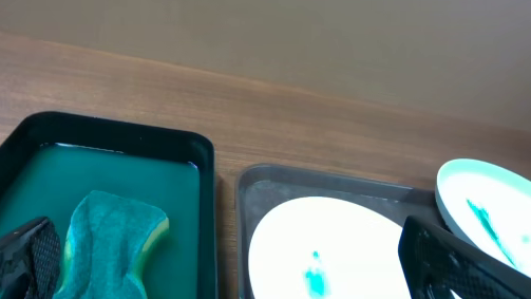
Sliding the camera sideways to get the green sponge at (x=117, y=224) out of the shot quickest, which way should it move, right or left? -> right
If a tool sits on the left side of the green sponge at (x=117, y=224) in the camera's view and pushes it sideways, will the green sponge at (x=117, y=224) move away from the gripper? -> no
